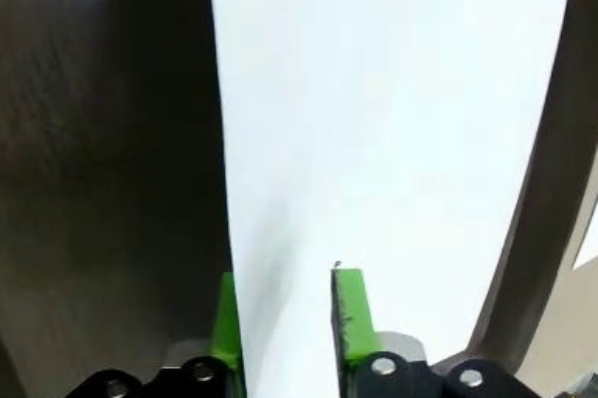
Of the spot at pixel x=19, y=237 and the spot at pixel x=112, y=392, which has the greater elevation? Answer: the spot at pixel x=112, y=392
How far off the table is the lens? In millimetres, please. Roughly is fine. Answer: about 146 millimeters
